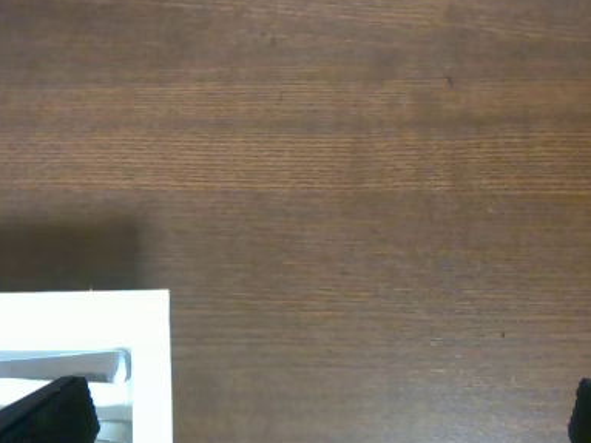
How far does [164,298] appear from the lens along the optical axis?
244 mm

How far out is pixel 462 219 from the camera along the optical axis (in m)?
0.297

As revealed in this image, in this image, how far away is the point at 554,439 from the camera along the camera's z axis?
28.3 centimetres

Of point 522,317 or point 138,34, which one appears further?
point 138,34

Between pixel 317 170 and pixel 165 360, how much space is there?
0.136 meters

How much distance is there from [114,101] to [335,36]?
0.460 feet

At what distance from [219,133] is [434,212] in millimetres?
138

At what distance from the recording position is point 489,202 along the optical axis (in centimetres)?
29.7

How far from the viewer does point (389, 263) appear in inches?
11.63

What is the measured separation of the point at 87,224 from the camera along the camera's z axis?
0.302 metres

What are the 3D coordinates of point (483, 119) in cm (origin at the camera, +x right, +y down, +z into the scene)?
(11.7, -6.3, 30.2)

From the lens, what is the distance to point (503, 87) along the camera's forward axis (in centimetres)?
30.4

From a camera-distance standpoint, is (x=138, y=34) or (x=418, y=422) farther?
(x=138, y=34)

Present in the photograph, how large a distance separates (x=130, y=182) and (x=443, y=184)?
0.188m

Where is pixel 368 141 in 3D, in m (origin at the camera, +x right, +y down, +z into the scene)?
(0.045, -0.049, 0.303)

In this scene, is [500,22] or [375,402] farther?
[500,22]

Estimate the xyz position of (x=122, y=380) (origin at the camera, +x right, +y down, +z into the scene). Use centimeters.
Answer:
(-9.5, 8.8, 28.3)

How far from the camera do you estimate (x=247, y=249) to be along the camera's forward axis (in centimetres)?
29.8

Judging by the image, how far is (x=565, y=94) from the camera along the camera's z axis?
303 millimetres

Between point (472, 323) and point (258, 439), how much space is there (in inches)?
5.57

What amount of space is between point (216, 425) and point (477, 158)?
0.723 ft
